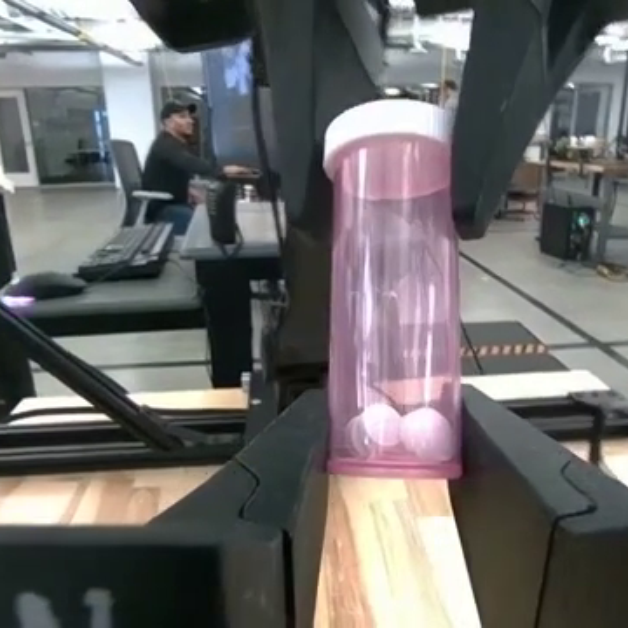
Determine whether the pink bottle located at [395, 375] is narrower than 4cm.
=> Yep
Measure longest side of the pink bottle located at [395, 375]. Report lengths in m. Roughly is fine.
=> 0.07m or so.
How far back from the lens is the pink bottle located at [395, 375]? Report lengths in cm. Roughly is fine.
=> Maybe 10cm.
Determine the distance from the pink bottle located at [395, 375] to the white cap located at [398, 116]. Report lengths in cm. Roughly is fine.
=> It comes to 5cm.
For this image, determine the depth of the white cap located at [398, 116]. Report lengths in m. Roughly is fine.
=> Approximately 0.10m.
